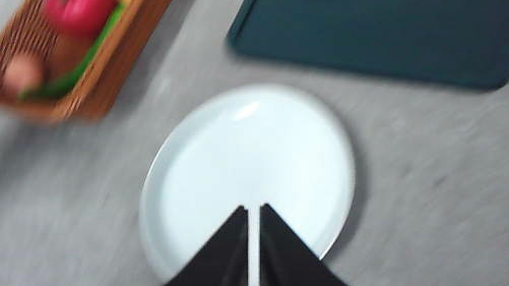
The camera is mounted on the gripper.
Relative to the hand, does the long green vegetable at (82, 65) fall on the left or right? Tell me briefly.
From what I can see, left.
What depth does the camera see the long green vegetable at (82, 65) at in meters? Tell me briefly.
I'd estimate 0.502 m.
